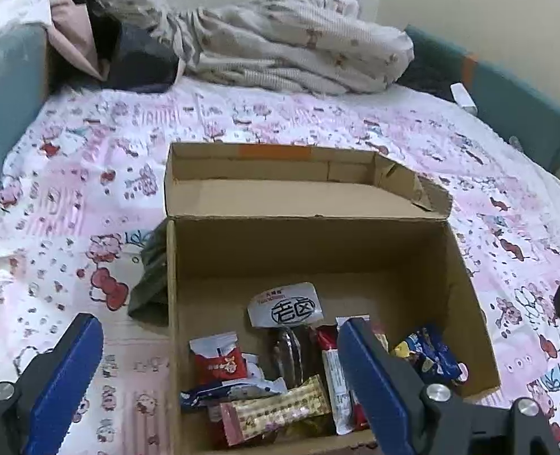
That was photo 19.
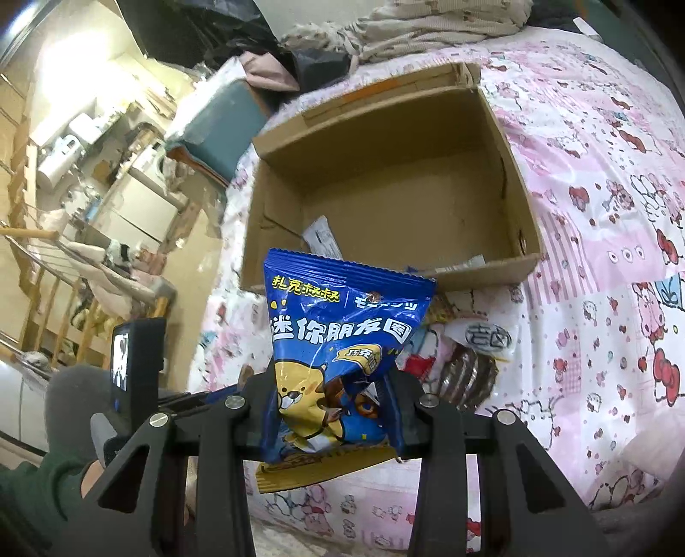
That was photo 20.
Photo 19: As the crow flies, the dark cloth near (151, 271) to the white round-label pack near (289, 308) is 14.5cm.
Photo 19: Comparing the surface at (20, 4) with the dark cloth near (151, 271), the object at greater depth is the surface at (20, 4).
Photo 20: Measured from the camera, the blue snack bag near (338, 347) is 8.9cm away.
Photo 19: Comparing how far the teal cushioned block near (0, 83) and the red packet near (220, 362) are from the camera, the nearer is the red packet.
